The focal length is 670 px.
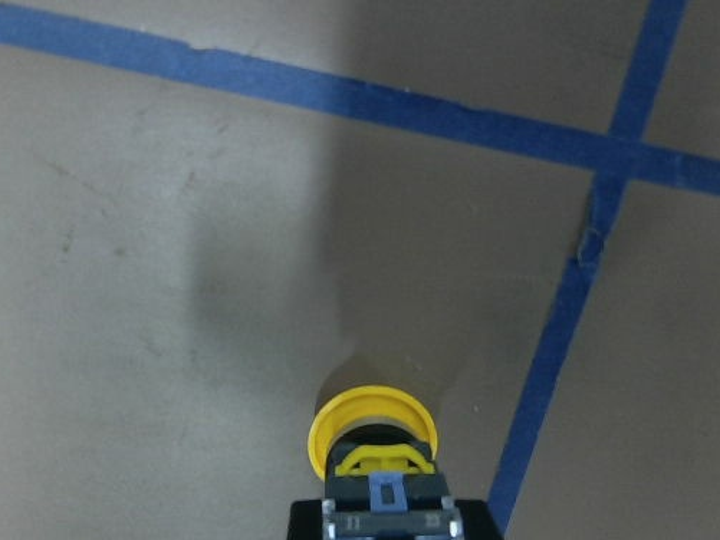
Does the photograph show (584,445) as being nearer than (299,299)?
No

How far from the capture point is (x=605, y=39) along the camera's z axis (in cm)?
18.1

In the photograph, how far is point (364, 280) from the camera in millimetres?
194

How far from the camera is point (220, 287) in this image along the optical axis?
190 millimetres

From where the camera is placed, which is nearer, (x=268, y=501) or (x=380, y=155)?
(x=380, y=155)

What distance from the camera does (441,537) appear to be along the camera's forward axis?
0.13m

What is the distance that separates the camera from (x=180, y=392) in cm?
19.8

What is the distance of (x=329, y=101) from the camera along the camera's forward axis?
17.9cm

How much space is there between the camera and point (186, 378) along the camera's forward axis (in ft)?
0.65

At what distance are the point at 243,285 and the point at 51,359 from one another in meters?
0.06

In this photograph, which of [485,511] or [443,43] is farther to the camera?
[443,43]

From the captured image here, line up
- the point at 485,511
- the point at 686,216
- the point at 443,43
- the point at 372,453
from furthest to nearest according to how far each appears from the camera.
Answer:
the point at 686,216
the point at 443,43
the point at 372,453
the point at 485,511

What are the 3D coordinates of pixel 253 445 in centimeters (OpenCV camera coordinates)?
(-3.3, 5.5, 20.6)

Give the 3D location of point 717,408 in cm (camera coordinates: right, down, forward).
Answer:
(11.6, 4.5, 21.9)

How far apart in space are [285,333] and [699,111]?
132 millimetres

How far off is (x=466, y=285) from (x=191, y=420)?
0.304 ft

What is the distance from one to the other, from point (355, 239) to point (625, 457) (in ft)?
0.39

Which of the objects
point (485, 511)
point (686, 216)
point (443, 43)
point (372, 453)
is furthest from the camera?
point (686, 216)

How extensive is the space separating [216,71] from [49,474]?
0.434 ft

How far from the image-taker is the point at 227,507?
0.693 feet

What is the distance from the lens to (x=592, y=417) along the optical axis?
215mm

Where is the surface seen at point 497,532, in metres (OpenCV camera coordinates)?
(0.026, 0.050, 0.126)

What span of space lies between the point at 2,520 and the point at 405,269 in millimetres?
150
